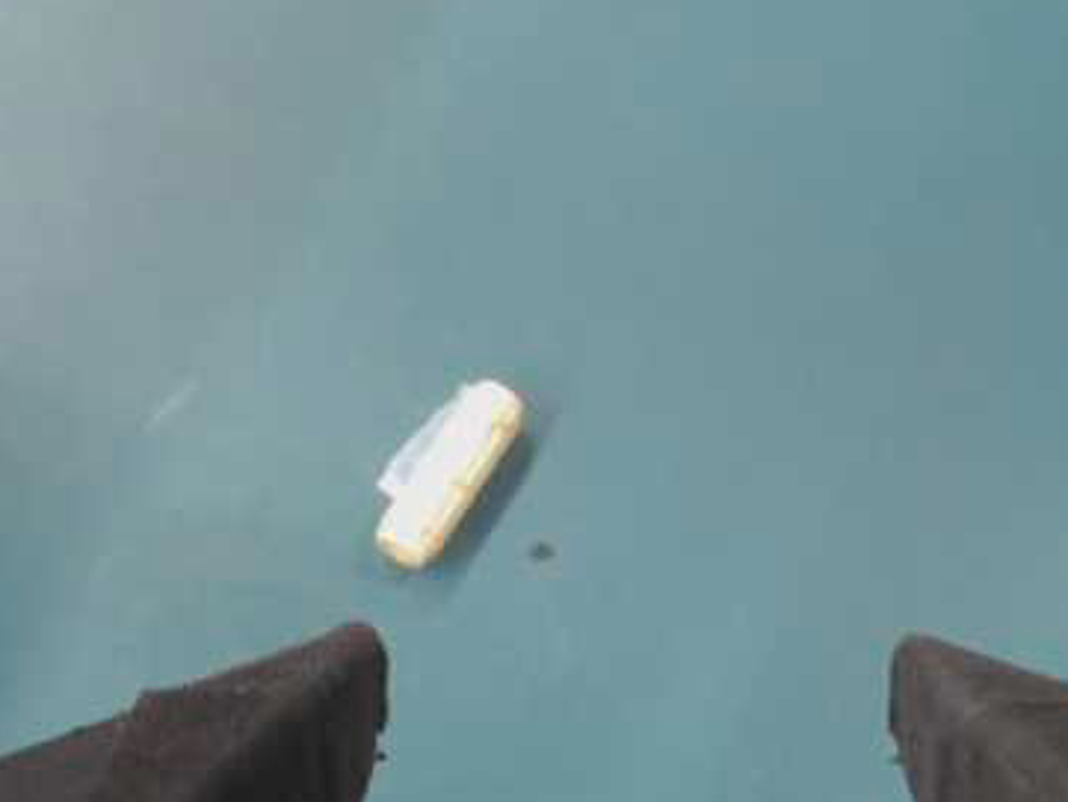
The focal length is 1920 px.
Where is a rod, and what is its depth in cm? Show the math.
Position in the image: (451, 477)
Endpoints: (385, 555), (500, 383)
Span in pixels = √((500 - 385)² + (555 - 383)²) = 207 px
Real span ≈ 2.7 cm
Distance = focal length · real span / span in pixels = 1920 · 2.7 / 207 = 25.0 cm
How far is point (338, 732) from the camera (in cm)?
14.4
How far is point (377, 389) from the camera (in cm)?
24.8
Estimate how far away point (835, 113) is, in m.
0.274
